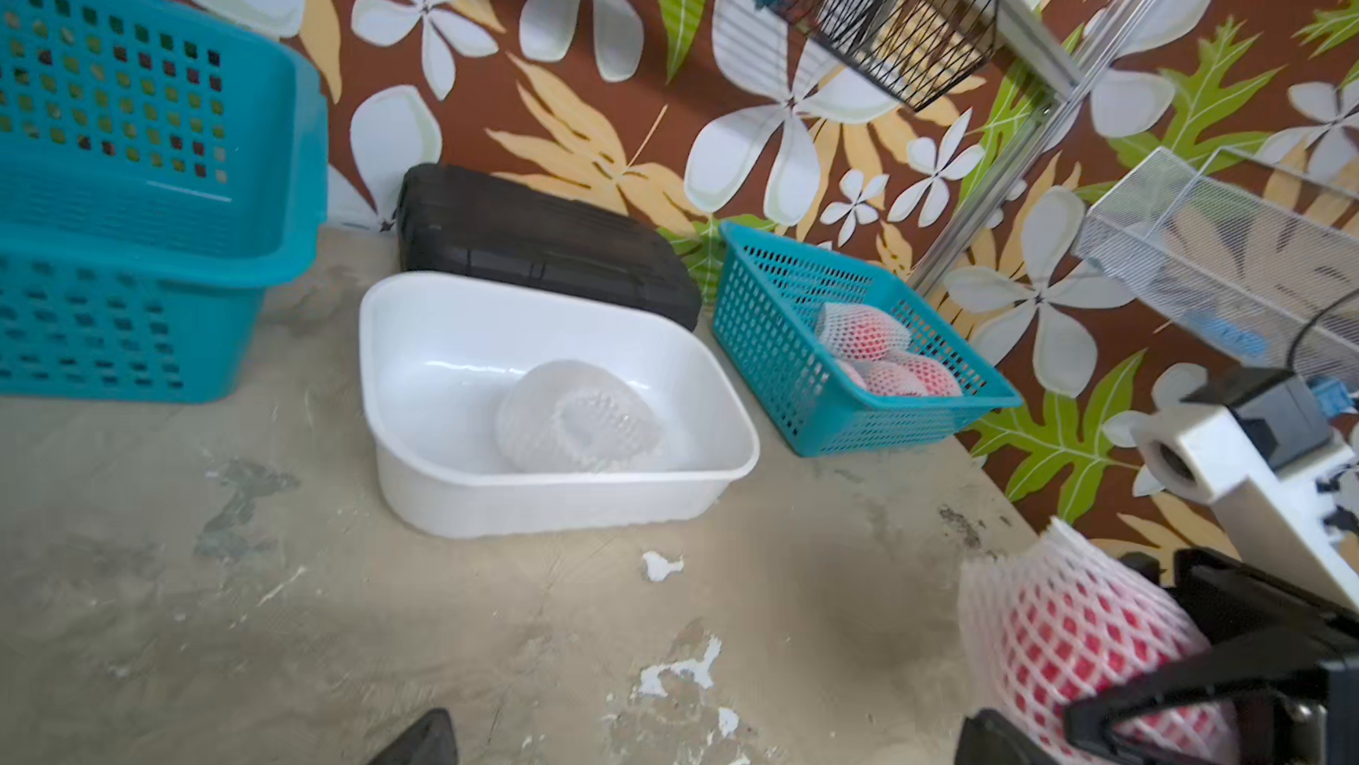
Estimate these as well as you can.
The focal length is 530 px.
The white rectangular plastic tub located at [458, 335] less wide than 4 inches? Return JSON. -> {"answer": false}
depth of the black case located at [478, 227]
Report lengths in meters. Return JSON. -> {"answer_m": 0.386}
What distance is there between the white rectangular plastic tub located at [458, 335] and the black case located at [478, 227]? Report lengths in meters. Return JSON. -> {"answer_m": 0.083}
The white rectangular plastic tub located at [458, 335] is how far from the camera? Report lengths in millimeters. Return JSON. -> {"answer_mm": 359}
